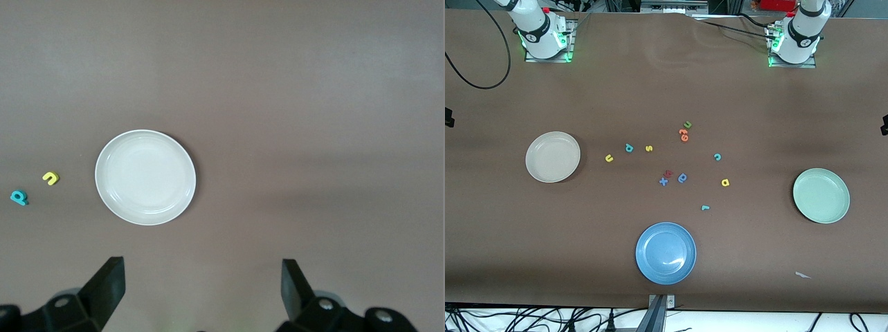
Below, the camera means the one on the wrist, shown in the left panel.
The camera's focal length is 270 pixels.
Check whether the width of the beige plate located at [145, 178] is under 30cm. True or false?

true

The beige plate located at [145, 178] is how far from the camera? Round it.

55cm

